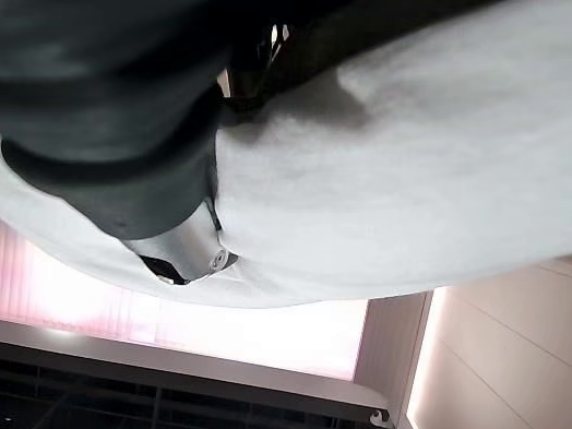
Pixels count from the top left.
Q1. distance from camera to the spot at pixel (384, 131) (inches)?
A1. 3.0 in

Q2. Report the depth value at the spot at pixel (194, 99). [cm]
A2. 6.3 cm

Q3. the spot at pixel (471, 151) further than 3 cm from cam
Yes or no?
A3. yes

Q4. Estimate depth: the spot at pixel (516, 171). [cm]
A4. 8.1 cm

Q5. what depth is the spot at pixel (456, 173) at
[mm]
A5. 81 mm

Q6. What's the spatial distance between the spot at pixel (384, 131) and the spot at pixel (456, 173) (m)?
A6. 0.020 m

